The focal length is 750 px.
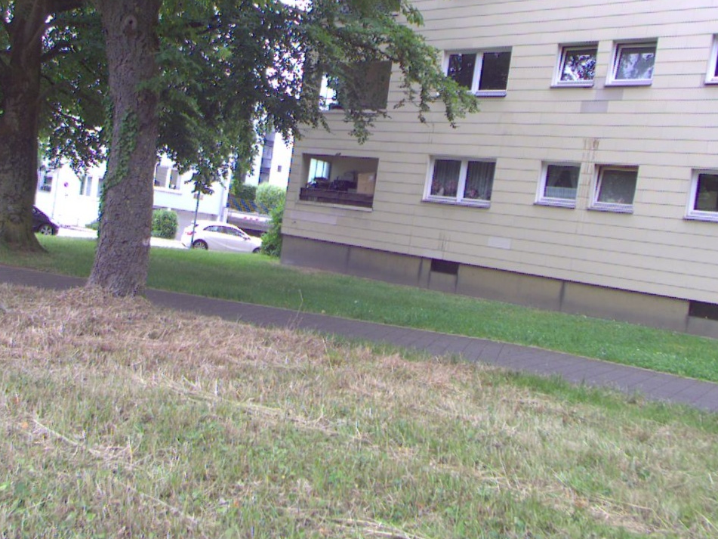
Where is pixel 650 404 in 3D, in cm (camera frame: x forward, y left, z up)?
(712, -264, -118)

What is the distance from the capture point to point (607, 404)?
6.83 metres

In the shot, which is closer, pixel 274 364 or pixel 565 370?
pixel 274 364

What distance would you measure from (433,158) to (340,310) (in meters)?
8.61

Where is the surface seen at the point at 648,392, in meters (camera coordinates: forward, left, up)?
(7.74, -2.86, -1.17)

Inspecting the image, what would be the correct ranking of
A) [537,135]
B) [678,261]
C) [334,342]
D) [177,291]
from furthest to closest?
[537,135] > [678,261] > [177,291] > [334,342]

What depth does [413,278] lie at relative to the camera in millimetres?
19683

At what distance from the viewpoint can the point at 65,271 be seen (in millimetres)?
12830

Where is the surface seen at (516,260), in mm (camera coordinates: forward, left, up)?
(17972, -3681, 215)

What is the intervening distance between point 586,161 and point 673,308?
357 centimetres

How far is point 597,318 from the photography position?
1570cm

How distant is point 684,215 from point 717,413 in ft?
31.8

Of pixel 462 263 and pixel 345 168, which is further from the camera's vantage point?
pixel 345 168

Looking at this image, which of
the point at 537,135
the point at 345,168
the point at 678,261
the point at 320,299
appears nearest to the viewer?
the point at 320,299

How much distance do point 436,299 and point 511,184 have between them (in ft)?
11.7

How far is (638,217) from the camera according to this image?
642 inches

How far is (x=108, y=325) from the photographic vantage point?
6.73 metres

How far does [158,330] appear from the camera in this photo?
6714 mm

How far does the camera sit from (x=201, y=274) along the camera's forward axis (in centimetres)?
1608

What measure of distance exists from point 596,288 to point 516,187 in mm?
2932

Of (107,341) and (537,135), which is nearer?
(107,341)

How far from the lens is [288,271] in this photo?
19.6 meters

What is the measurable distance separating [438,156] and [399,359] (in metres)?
12.8
